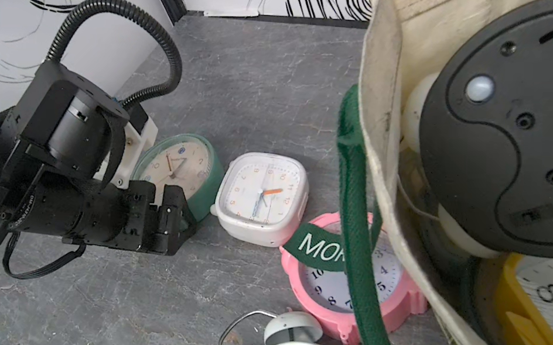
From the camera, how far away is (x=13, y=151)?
255mm

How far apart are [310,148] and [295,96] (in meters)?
0.098

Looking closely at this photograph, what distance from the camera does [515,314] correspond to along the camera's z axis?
21.9 cm

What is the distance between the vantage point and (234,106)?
0.590 metres

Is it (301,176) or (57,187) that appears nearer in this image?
(57,187)

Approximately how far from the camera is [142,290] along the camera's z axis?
436mm

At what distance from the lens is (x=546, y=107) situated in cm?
21.7

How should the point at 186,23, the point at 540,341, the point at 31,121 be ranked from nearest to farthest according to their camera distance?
the point at 540,341 < the point at 31,121 < the point at 186,23

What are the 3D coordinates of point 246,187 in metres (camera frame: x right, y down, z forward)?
(-0.036, 0.018, 0.441)

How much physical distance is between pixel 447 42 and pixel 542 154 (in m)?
0.083

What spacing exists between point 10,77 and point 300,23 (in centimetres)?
49.6

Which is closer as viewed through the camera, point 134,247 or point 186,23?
point 134,247

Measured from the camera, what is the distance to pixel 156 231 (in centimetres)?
37.4

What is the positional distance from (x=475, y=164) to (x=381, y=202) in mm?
97

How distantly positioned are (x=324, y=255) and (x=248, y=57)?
393mm

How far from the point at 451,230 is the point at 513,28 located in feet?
0.345

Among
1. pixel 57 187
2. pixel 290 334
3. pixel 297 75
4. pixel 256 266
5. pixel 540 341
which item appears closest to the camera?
pixel 540 341

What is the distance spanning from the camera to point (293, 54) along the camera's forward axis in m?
0.621

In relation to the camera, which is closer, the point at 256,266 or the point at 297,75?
the point at 256,266

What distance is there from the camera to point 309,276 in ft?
1.201

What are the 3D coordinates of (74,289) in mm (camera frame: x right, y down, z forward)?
(-264, 142, 464)

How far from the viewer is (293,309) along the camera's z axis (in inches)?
14.83

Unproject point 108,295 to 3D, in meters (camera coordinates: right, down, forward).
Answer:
(-0.208, 0.141, 0.445)
